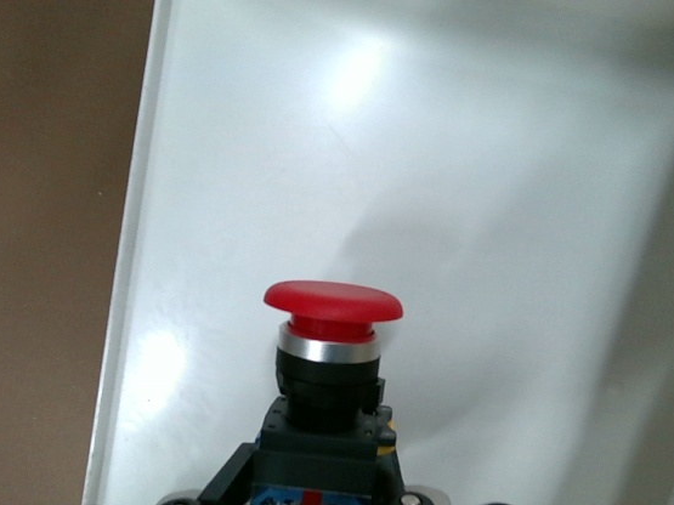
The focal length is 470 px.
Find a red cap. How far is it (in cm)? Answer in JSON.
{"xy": [333, 312], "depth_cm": 12.3}
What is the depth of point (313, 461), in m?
0.122
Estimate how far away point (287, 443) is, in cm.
12.4
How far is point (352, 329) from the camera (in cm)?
13.0
